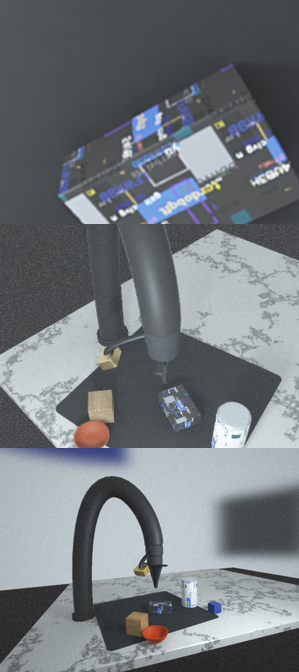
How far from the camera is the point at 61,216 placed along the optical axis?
0.242m

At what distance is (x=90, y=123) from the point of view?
0.213 metres

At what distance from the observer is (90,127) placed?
0.214 m

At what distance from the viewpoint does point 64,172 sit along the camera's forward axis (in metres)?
0.209

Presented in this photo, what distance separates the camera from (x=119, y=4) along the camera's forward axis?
0.605 feet

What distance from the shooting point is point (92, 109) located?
209 mm

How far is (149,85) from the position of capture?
20.5 centimetres

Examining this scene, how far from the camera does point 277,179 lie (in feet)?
0.652
